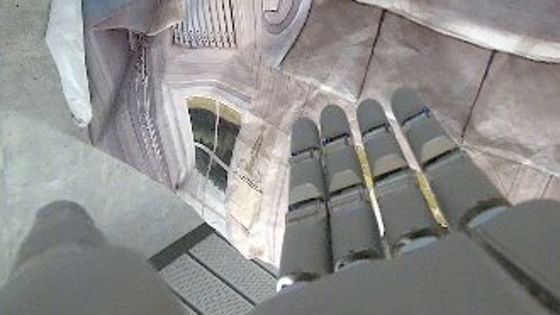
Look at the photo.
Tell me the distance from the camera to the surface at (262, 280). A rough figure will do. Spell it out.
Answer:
one hundred seventy-five centimetres
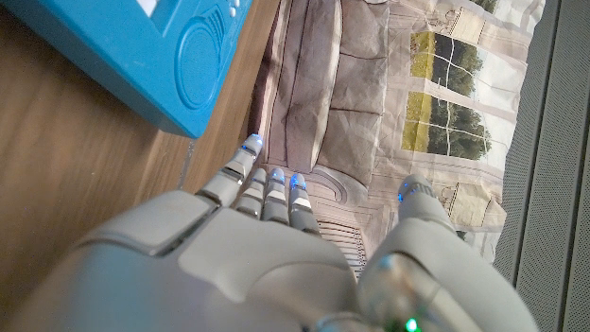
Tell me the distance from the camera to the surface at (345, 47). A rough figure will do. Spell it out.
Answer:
sixty-five centimetres
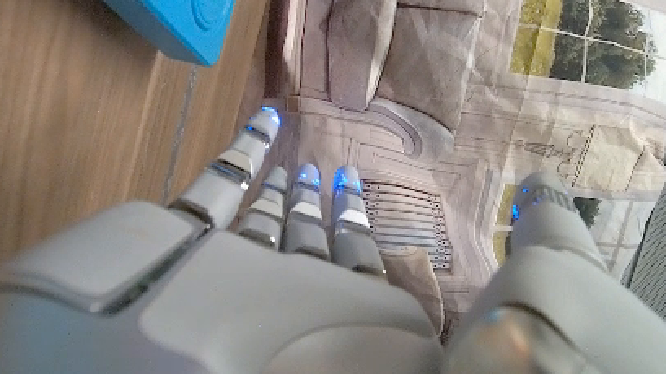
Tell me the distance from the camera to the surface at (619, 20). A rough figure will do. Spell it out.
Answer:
sixty-one centimetres
